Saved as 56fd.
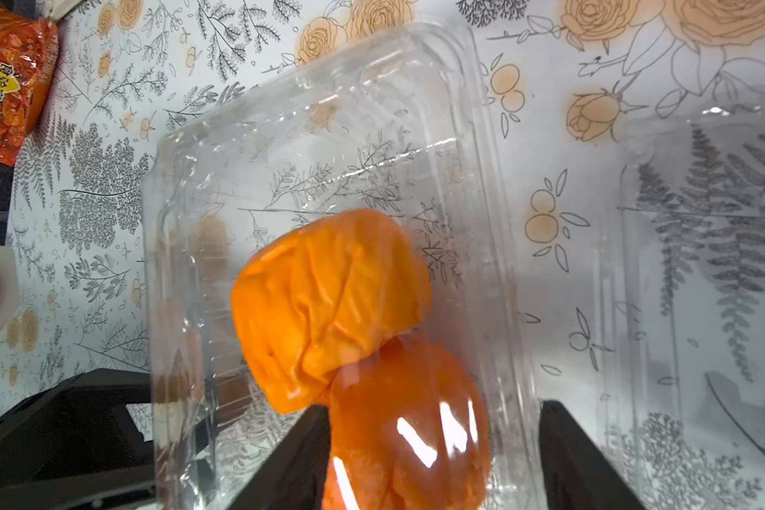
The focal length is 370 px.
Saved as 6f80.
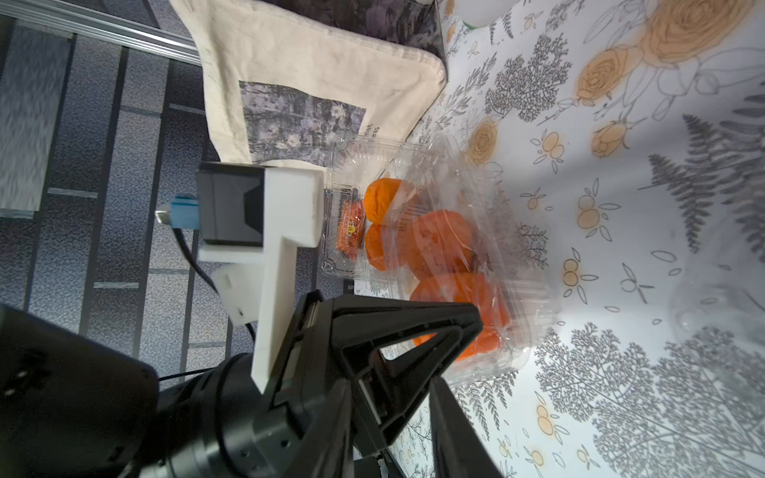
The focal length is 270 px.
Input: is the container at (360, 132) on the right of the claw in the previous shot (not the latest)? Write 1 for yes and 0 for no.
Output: 0
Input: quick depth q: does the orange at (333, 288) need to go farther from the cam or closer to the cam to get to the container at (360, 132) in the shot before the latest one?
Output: farther
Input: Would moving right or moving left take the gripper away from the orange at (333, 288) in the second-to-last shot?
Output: right
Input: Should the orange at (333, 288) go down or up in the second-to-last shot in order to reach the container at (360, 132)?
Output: up
